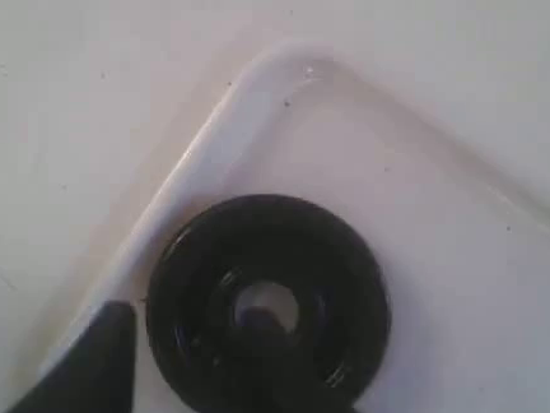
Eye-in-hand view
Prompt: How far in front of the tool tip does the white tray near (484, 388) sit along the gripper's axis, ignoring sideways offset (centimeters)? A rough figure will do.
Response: 10 centimeters

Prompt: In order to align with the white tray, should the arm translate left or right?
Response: Right

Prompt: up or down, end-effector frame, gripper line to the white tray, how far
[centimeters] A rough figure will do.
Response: Down 7 centimeters

